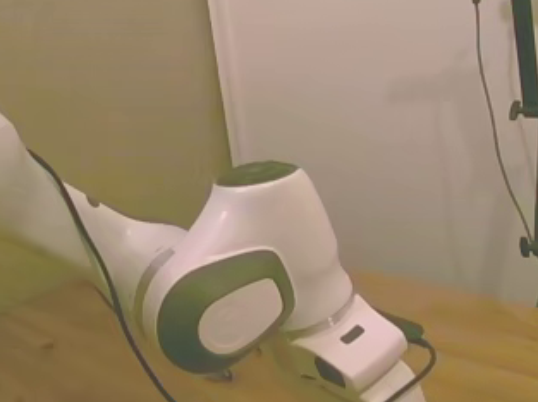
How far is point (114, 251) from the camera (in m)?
0.570
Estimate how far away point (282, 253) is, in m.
0.522
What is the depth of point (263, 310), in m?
0.500
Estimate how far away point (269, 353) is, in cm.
66.4
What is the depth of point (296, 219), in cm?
52.3
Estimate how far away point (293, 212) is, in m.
0.522
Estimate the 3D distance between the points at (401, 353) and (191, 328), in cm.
17.3
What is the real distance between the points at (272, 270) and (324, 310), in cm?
7.1
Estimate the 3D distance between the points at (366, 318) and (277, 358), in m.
0.087
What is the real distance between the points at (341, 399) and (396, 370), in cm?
6.9
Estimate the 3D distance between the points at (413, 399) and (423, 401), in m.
0.011
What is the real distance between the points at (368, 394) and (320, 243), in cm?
12.2
